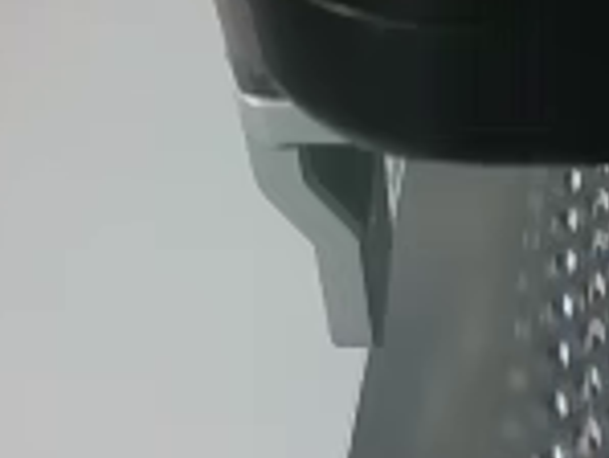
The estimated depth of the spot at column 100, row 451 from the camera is 0.403 metres.
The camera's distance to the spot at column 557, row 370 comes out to 0.393 metres.
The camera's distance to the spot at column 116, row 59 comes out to 0.556 metres.
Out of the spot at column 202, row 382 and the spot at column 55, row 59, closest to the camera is the spot at column 202, row 382.
